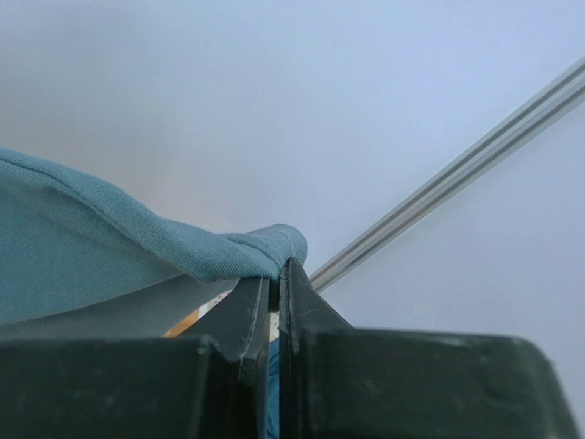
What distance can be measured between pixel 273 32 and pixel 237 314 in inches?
16.28

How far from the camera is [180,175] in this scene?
1.938 ft

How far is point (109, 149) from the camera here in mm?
543

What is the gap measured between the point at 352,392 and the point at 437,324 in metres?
0.63

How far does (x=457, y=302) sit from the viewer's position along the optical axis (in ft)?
1.91

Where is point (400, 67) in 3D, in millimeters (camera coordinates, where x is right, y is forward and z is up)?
(129, 478, 182)

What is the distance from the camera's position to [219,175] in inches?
23.42

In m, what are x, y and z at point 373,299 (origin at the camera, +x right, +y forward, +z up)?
(0.143, 0.711, -0.143)

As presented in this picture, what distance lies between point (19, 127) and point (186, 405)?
2.005ft

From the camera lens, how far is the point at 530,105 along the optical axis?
0.52 m

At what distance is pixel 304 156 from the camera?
57.3cm

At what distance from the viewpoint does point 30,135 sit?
0.52m

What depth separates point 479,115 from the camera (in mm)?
539

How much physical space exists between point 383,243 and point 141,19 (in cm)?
51.2

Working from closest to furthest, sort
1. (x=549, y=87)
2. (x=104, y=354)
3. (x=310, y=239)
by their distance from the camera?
(x=104, y=354) → (x=549, y=87) → (x=310, y=239)

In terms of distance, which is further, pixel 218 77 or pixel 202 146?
pixel 202 146

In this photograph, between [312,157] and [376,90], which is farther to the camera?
[312,157]

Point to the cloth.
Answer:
[71,238]
